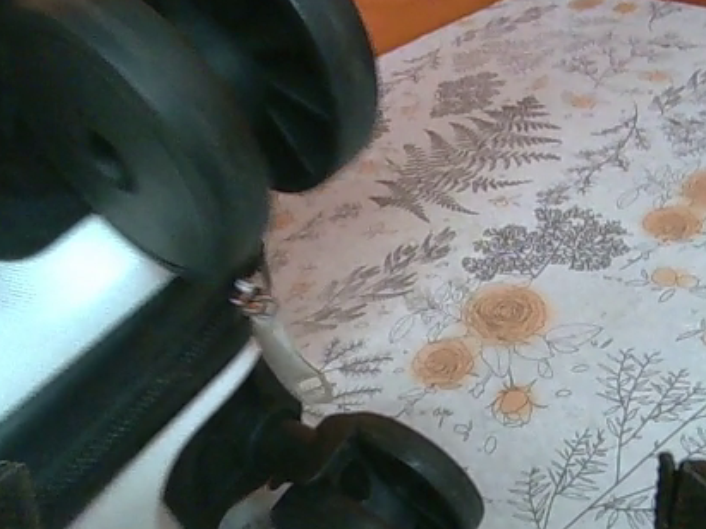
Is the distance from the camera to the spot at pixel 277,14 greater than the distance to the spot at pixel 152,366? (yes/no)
no

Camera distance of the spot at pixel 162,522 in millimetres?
The camera is 174 mm from the spot at pixel 162,522.

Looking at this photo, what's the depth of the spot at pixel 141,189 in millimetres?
Roughly 117 mm from the viewpoint.

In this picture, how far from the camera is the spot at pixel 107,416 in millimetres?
That's 140 mm.

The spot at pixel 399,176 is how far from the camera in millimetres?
It's roughly 436 mm from the lens.

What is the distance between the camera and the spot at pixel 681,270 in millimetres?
Approximately 321 mm.

